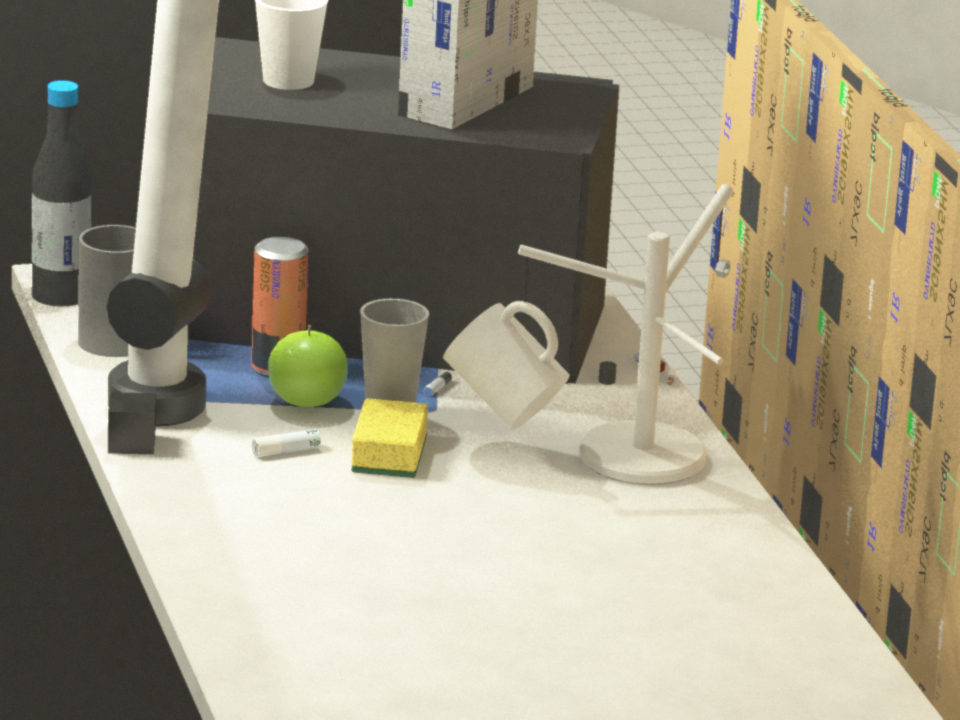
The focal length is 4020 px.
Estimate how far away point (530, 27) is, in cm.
406.3
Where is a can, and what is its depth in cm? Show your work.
Position in the image: (277, 296)
Opposite edges: (253, 306), (305, 308)
Size in the image = sqrt((305 - 253)^2 + (308 - 306)^2) = 52 px
Physical size ≈ 5.1 cm
Depth = focal length * physical size / size in the image = 4020 * 5.1 / 52 = 394.3 cm
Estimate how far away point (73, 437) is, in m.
4.721
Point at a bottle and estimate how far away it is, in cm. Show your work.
Position in the image: (59, 202)
Opposite edges: (61, 81), (61, 306)
Size in the image = 306 - 81 = 225 px
Physical size ≈ 23.7 cm
Depth = focal length * physical size / size in the image = 4020 * 23.7 / 225 = 423.4 cm
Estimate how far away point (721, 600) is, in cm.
361.8
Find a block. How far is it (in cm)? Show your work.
Position in the image: (131, 423)
Opposite edges: (131, 453), (132, 393)
Size in the image = sqrt((132 - 131)^2 + (453 - 393)^2) = 60 px
Physical size ≈ 5.8 cm
Depth = focal length * physical size / size in the image = 4020 * 5.8 / 60 = 388.6 cm
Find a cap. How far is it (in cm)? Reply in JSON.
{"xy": [607, 372], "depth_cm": 403.0}
